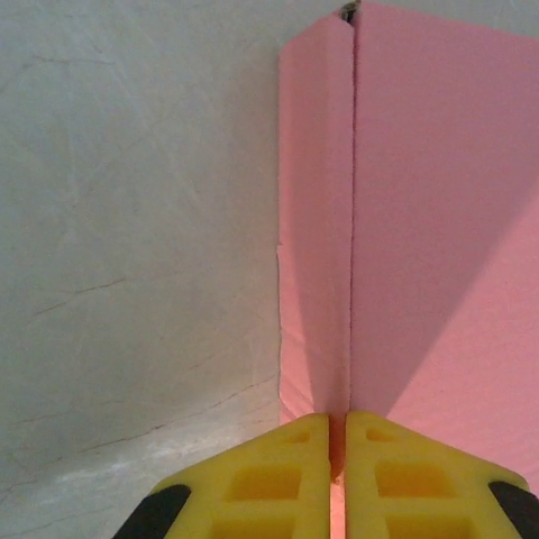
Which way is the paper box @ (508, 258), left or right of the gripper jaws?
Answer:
From what I can see, right.
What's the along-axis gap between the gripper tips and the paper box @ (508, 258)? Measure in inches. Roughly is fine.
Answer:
That'd be 2 in.
